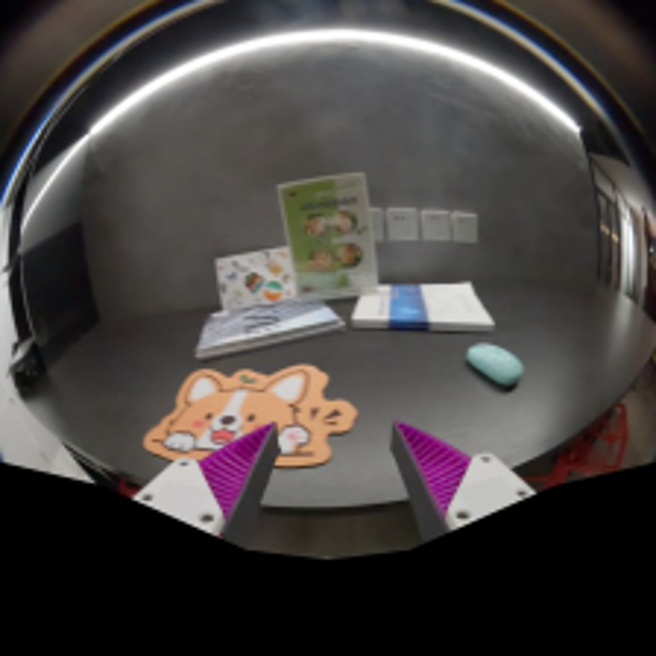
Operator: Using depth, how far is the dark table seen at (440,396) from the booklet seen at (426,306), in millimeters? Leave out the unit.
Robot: 275
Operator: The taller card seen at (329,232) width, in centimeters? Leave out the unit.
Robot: 20.9
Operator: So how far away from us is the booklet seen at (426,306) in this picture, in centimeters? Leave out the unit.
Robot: 53.8
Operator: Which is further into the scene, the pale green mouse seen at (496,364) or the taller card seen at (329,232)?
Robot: taller card
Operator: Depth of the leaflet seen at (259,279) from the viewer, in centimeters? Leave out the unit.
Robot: 67.8
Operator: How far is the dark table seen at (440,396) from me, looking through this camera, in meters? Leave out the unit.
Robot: 0.311
